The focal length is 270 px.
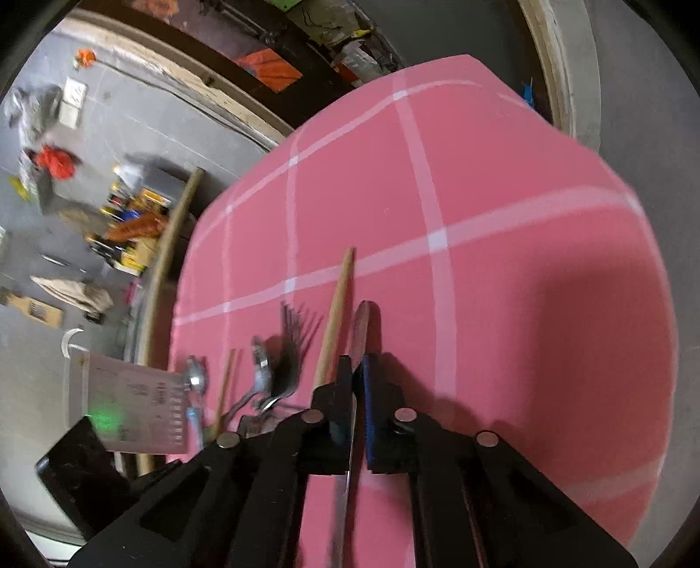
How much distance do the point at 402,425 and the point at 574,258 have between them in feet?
0.273

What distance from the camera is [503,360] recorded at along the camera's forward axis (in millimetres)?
82

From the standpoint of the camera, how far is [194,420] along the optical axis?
0.721 ft

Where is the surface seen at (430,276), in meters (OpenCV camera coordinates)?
(0.034, -0.008, 0.111)

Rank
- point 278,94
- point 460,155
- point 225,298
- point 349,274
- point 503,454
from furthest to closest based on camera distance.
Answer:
point 278,94 → point 225,298 → point 349,274 → point 460,155 → point 503,454

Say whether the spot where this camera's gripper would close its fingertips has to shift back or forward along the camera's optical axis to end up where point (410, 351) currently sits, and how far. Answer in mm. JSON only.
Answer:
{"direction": "back", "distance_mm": 20}

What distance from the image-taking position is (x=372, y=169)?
0.140 m

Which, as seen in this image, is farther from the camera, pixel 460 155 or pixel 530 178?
pixel 460 155

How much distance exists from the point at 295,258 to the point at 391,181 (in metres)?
0.078

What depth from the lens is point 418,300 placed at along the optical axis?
4.43 inches

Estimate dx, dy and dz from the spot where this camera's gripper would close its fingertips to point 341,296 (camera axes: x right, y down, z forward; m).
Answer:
(-0.006, -0.035, 0.006)

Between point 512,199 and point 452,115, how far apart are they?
0.195 feet

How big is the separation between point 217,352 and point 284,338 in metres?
0.100

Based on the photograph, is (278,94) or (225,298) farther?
(278,94)

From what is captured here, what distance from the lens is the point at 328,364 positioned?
5.09 inches

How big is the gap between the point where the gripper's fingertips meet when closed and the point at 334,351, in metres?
0.013

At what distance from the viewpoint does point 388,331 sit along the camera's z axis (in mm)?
118

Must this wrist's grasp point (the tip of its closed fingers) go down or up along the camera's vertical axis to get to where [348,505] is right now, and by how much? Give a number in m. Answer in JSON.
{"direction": "down", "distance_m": 0.065}

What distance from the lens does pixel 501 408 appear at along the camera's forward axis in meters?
0.077

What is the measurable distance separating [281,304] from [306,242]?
0.140 ft

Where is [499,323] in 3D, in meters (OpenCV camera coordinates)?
(0.054, 0.011, 0.087)

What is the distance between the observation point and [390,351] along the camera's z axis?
0.115 m

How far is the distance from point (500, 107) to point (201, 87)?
614 mm

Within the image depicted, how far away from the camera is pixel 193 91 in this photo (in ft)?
1.272

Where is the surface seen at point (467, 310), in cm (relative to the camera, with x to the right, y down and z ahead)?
(4.5, 0.6, 9.7)

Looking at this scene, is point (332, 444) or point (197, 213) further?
point (197, 213)

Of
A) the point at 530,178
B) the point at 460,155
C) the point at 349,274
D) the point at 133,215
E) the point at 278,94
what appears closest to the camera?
the point at 530,178
